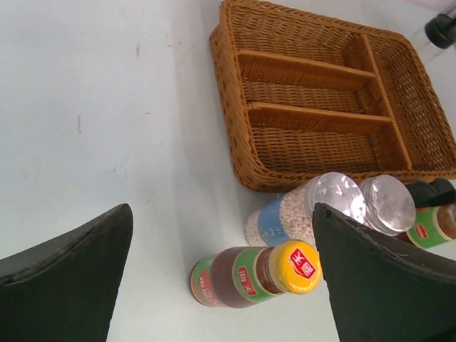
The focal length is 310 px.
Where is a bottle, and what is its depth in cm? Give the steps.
Location: (446, 222)
Edge pixels: (440, 206), (448, 241)
Size in pixels = sqrt((448 - 440)^2 + (241 - 206)^2) = 36 px
Real size: about 3.4 cm
Distance = focal length * real size / size in pixels = 310 * 3.4 / 36 = 29.3 cm
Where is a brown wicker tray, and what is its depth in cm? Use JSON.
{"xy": [347, 125], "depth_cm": 47.5}
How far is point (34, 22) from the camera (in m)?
0.391
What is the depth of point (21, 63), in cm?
36.6
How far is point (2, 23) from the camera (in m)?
0.375
